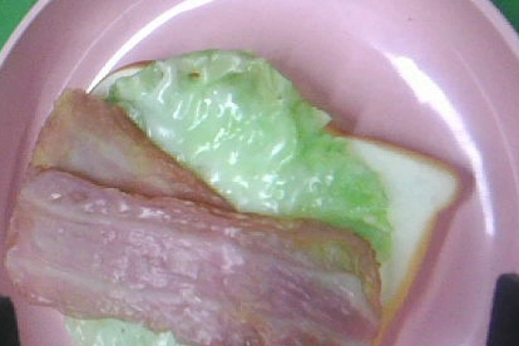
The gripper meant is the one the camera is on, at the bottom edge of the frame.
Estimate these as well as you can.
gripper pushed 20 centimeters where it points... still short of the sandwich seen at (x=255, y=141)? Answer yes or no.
No.

